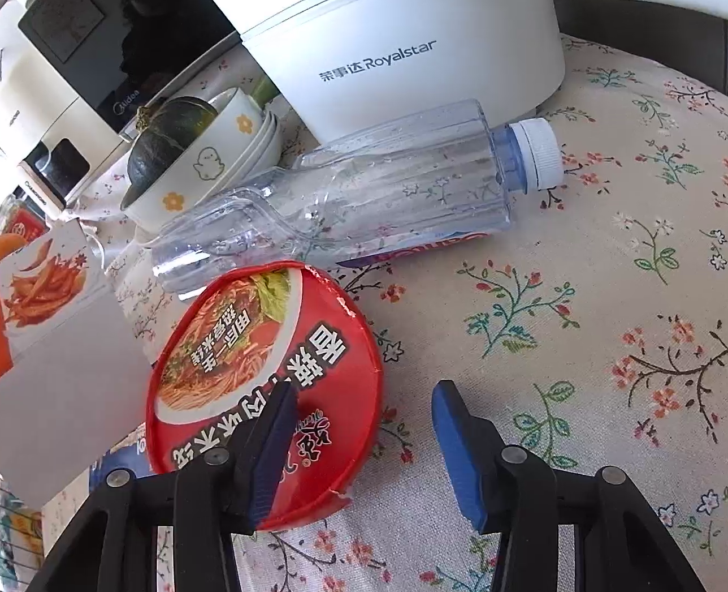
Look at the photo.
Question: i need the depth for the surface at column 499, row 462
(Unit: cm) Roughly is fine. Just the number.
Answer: 7

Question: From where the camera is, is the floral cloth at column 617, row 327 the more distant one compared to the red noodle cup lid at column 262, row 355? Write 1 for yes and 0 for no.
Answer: 0

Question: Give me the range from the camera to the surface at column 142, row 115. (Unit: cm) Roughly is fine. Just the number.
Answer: 22

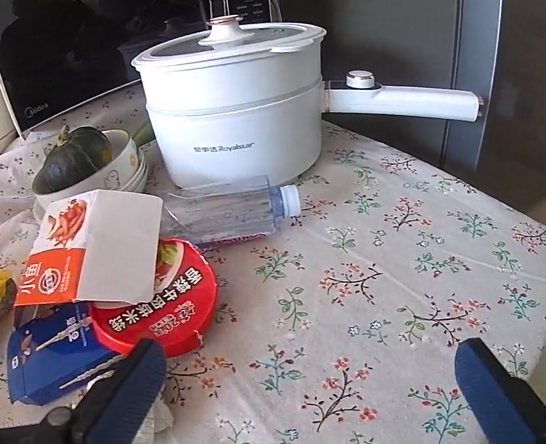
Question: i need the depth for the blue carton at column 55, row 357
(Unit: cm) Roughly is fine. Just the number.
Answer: 23

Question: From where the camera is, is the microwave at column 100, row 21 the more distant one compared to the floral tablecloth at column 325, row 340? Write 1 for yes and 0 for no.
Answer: 1

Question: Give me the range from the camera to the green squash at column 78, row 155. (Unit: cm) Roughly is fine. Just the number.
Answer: 36

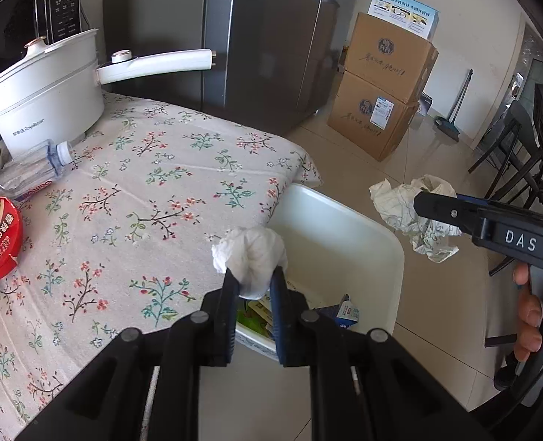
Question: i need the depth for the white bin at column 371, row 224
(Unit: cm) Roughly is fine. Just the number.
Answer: 32

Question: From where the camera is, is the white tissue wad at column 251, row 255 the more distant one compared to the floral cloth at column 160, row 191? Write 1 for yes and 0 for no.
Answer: 0

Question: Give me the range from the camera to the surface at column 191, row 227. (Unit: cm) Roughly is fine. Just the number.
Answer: 20

